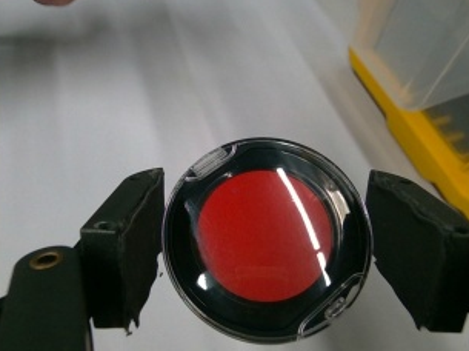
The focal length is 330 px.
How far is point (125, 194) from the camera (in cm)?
8.1
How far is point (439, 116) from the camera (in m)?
0.232
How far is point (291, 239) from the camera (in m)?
0.081
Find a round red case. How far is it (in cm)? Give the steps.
Pixel: (268, 239)
Endpoints: (163, 240), (371, 240)
Span in the image = 371 - 163 = 208 px
Actual span ≈ 5.0 cm
Depth = focal length × actual span / span in the image = 330 × 5.0 / 208 = 7.9 cm
